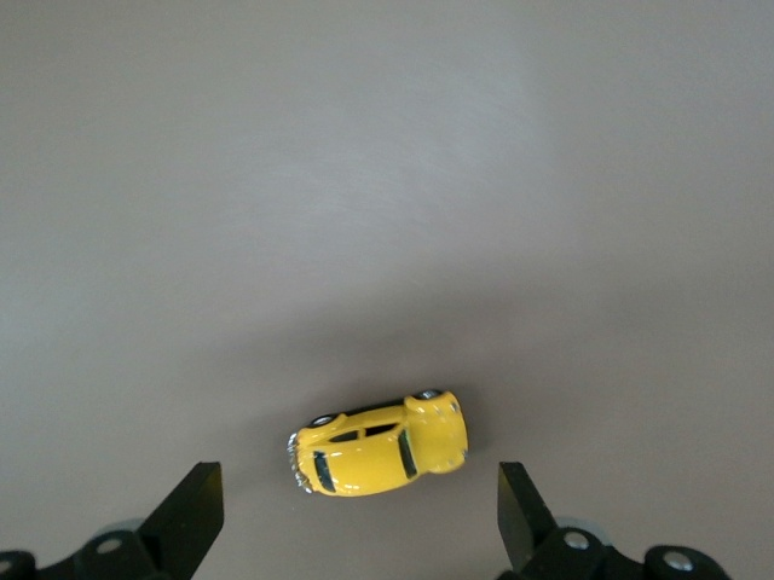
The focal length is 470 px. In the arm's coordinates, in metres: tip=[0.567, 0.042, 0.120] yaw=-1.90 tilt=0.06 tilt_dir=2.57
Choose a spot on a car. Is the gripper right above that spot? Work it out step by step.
Car: pixel (369, 450)
Spot straight below the gripper: (377, 364)
Error right in the picture ≈ -0.004 m
Error up in the picture ≈ -0.039 m
Picture right, in the arm's axes = (cos(yaw), sin(yaw)) = (cos(-1.90), sin(-1.90)) = (-0.323, -0.946)
Picture up, in the arm's axes = (-sin(yaw), cos(yaw)) = (0.946, -0.323)
Move = error right × picture right + error up × picture up = -0.004 × (-0.323, -0.946) + (-0.039) × (0.946, -0.323) = (-0.036, 0.016) m
Goal = tip + move = (0.567, 0.042) + (-0.036, 0.016) = (0.531, 0.058) m
Length of the move = √((-0.036)² + 0.016²) = 0.039 m
Lined up (within 0.02 m)? 0.039 ≥ 0.02, so no
